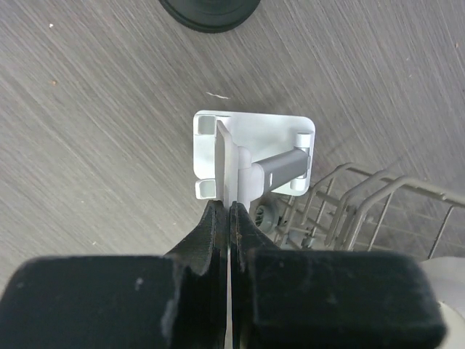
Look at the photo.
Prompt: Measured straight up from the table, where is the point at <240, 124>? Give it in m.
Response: about 0.046 metres

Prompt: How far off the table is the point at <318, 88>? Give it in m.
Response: about 0.000 metres

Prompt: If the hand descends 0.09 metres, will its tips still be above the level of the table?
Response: yes

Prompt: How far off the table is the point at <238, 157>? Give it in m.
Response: about 0.159 metres

